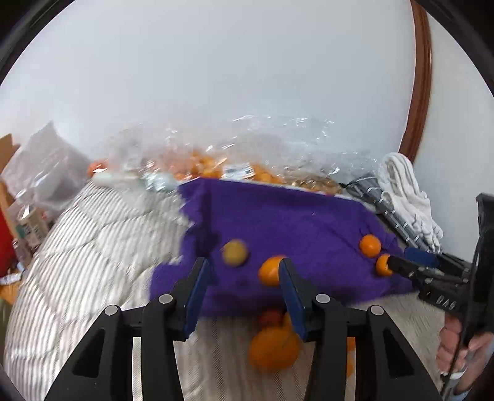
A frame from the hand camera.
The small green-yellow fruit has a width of 1 inch.
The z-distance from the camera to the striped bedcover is 7 inches.
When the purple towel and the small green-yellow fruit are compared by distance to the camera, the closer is the small green-yellow fruit.
